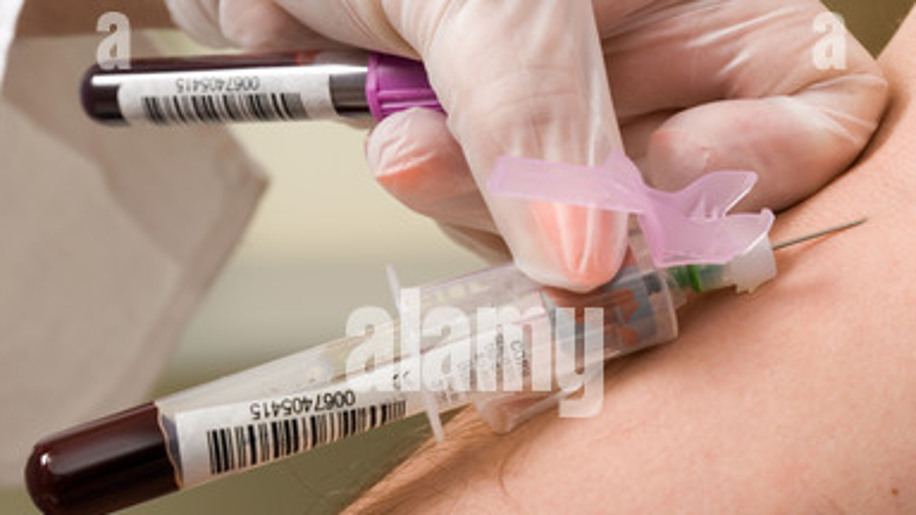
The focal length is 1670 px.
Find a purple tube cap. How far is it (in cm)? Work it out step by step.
Pixel: (399, 87)
Edge pixels: (368, 75), (442, 108)
Span in pixels = √((442 − 368)² + (108 − 75)²) = 81 px
Actual span ≈ 1.6 cm
Depth = focal length × actual span ÷ span in pixels = 1670 × 1.6 ÷ 81 = 33.0 cm
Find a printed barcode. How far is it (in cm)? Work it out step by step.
Pixel: (292, 437)
Edge pixels: (211, 456), (406, 408)
Span in pixels = √((406 − 211)² + (456 − 408)²) = 201 px
Actual span ≈ 3.3 cm
Depth = focal length × actual span ÷ span in pixels = 1670 × 3.3 ÷ 201 = 27.4 cm
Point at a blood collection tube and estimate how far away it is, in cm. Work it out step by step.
Pixel: (258, 87)
Edge pixels: (82, 91), (430, 87)
Span in pixels = √((430 − 82)² + (91 − 87)²) = 348 px
Actual span ≈ 6.8 cm
Depth = focal length × actual span ÷ span in pixels = 1670 × 6.8 ÷ 348 = 32.6 cm
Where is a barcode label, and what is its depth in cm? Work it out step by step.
Pixel: (225, 96)
Edge pixels: (118, 98), (332, 96)
Span in pixels = √((332 − 118)² + (98 − 96)²) = 214 px
Actual span ≈ 4.2 cm
Depth = focal length × actual span ÷ span in pixels = 1670 × 4.2 ÷ 214 = 32.8 cm
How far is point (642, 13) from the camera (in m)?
0.32
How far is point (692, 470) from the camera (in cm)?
26.4
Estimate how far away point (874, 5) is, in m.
0.43
